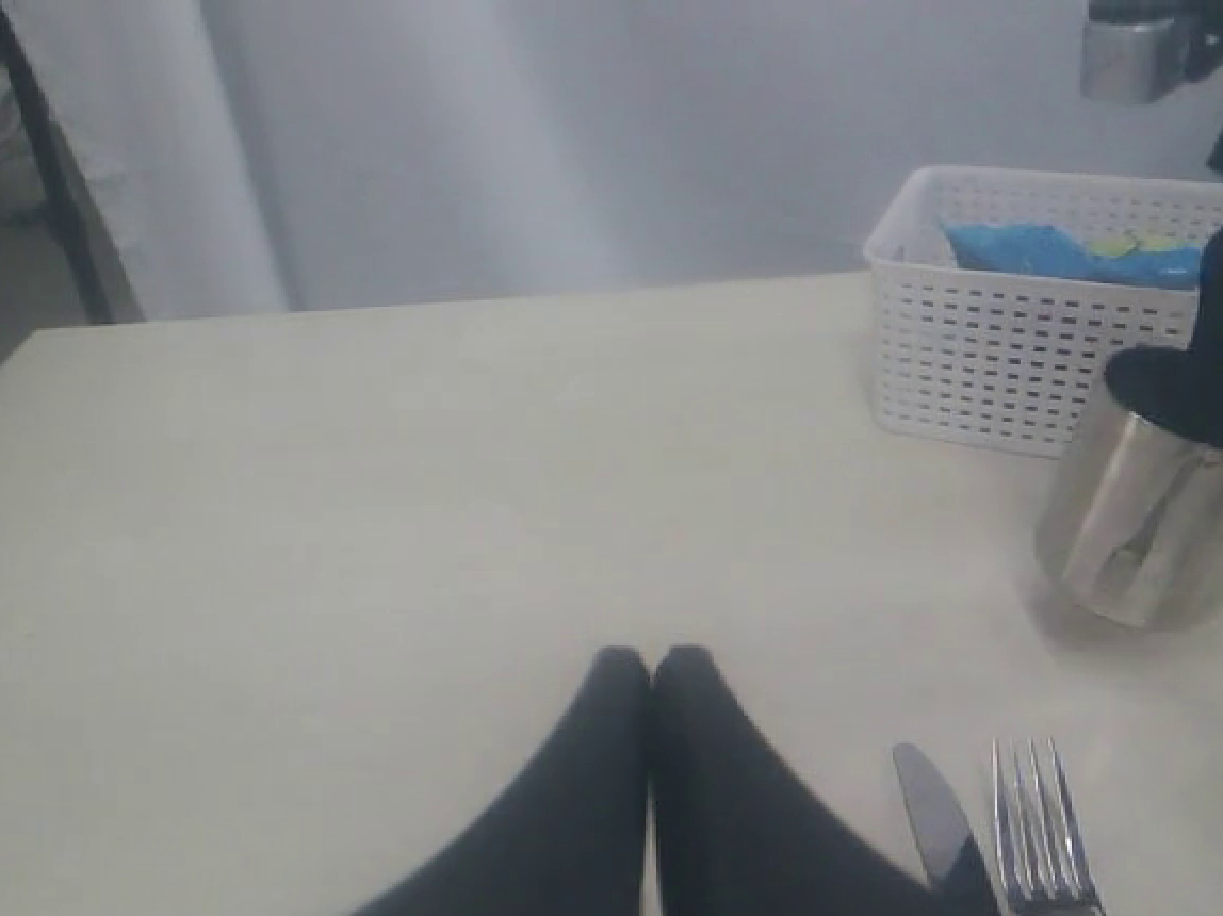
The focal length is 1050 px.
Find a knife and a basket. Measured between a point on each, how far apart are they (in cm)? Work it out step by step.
Knife: at (927, 806), depth ~ 32.8 cm
Basket: at (1004, 322), depth ~ 45.8 cm
Gap in the image plane ~ 18.1 cm
Depth gap = 45.8 - 32.8 = 13.0 cm
Distance = sqrt(gap in the image plane**2 + depth gap**2) = sqrt(18.1**2 + 13.0**2) = 22.3 cm
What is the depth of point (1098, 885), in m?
0.308
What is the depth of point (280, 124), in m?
0.742
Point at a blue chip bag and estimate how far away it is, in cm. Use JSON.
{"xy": [1047, 252], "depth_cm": 50.0}
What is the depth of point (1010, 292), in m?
0.449
